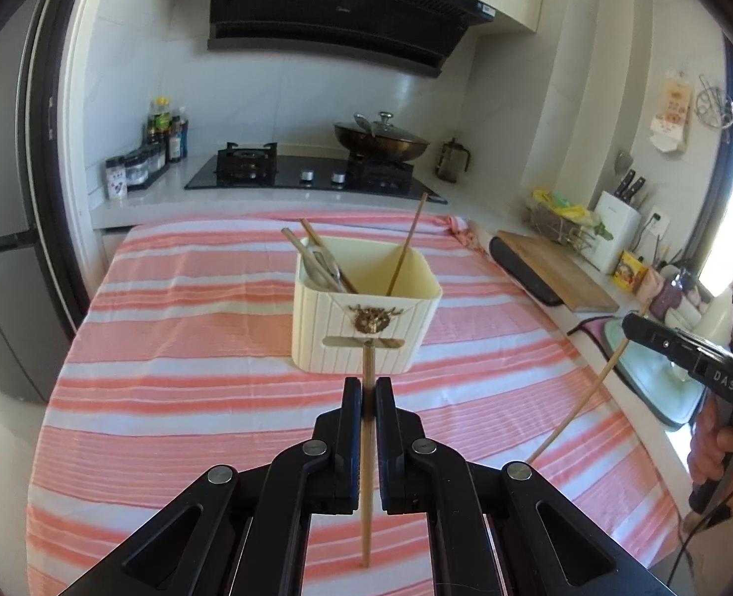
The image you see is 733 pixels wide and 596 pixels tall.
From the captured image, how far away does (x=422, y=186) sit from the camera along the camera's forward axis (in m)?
0.978

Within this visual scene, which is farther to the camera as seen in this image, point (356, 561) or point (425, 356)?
point (425, 356)

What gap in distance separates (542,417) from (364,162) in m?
0.836

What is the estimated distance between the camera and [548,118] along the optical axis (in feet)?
2.468

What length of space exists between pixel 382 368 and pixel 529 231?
77.5cm

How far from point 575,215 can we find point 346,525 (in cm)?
95.9

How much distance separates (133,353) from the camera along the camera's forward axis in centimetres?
31.1

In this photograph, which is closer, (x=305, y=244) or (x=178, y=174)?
(x=305, y=244)

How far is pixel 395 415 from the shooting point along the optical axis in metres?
0.090

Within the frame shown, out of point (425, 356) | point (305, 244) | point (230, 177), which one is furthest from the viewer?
point (230, 177)

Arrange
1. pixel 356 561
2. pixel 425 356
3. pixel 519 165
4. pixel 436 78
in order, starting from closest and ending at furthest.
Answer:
1. pixel 356 561
2. pixel 425 356
3. pixel 519 165
4. pixel 436 78

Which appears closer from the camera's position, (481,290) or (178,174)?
(481,290)

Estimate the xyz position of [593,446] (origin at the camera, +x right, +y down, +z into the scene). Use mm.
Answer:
(339, 216, 323)

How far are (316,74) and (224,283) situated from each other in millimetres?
949

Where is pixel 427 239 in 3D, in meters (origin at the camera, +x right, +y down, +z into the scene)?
(0.151, -0.147, 0.747)

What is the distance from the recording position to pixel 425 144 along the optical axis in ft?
2.865

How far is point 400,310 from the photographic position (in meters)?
0.319

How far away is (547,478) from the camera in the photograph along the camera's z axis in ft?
0.928

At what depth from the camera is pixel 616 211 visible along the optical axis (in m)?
0.697

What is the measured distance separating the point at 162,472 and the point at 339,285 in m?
0.297

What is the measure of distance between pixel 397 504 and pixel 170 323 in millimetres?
417

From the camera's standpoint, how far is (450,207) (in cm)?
86.6

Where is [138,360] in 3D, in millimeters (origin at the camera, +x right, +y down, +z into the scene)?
(-291, 77, 305)
